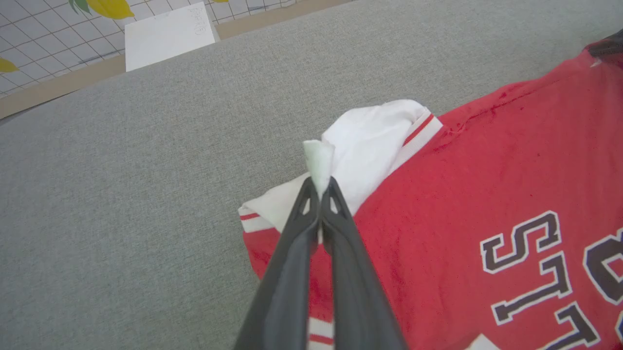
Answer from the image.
Question: From this vantage point, how far off is the spot at pixel <58, 255>?
Answer: Depth: 17.5 cm.

Question: What's the range from the camera to the spot at pixel <506, 39>?
Answer: It's about 24.3 cm away.

Question: distance the spot at pixel <558, 74> and the spot at pixel <506, 39>
Answer: Looks like 6.3 cm.

Question: Given the spot at pixel <558, 74> and the spot at pixel <406, 262>, return the one closer to the camera.
Answer: the spot at pixel <406, 262>

Question: which is deeper the spot at pixel <313, 41> or the spot at pixel <250, 240>
Answer: It would be the spot at pixel <313, 41>.

